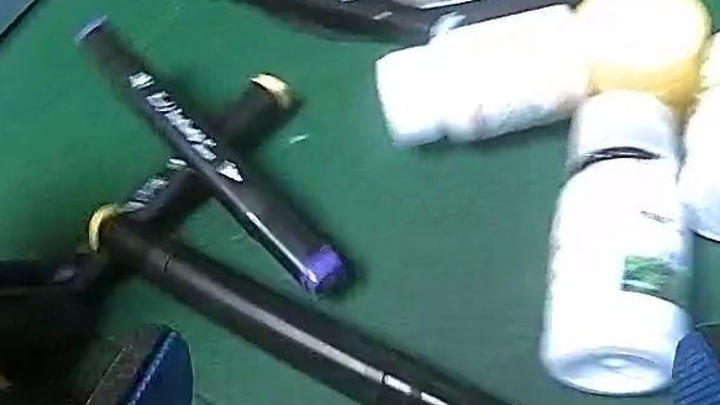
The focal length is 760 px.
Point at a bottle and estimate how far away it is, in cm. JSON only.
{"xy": [614, 320], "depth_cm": 16.1}
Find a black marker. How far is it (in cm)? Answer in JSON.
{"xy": [195, 142], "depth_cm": 24.3}
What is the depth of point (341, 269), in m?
0.213
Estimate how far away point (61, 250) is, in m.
0.253
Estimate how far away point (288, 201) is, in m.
0.229
